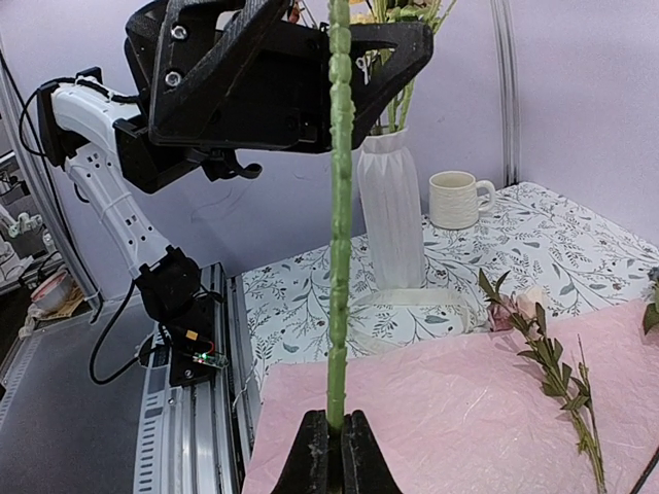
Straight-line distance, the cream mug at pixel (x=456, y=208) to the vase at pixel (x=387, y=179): 0.252 metres.
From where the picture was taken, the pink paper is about 0.317 metres away.
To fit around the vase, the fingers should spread 0.075 metres.
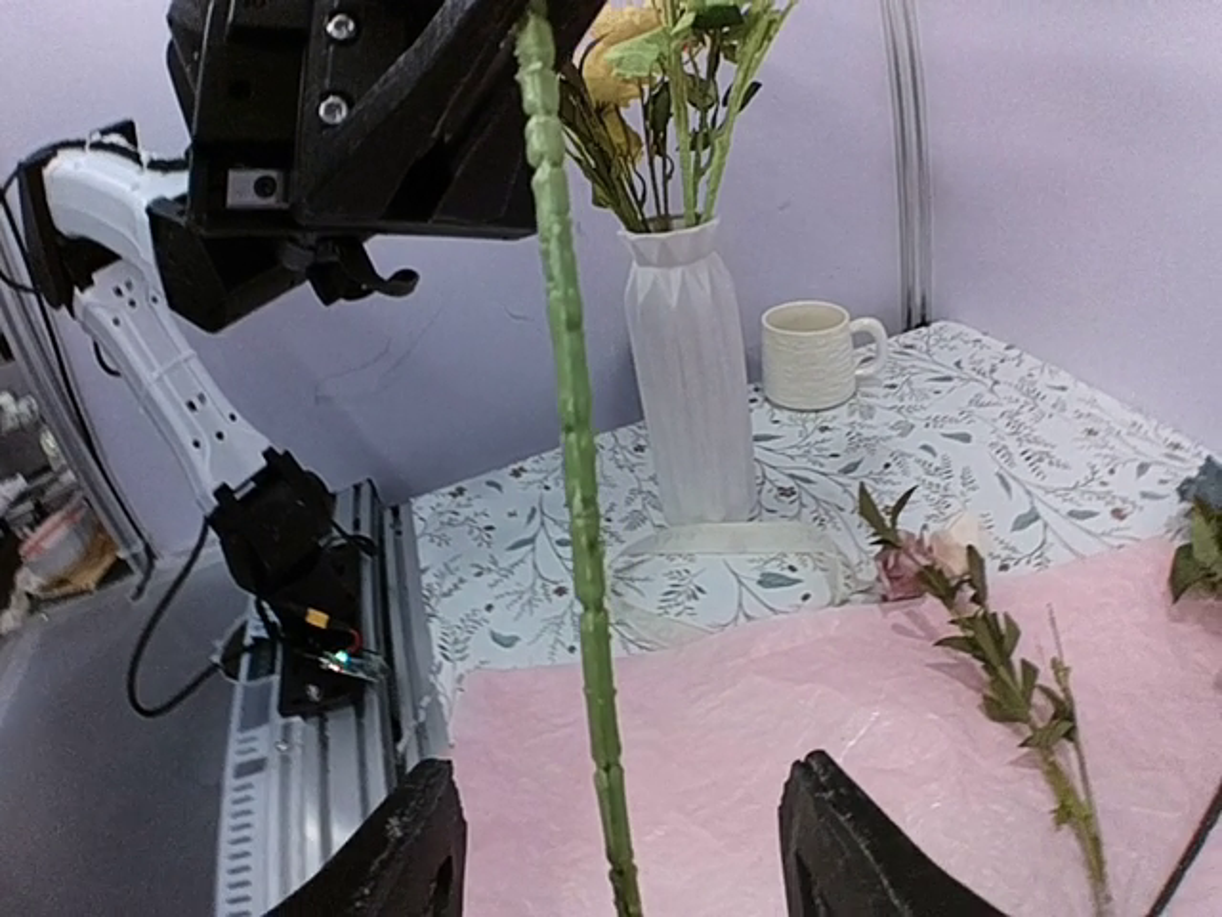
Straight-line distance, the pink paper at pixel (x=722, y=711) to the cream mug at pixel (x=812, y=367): 0.371 metres.
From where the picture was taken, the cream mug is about 0.615 metres away.
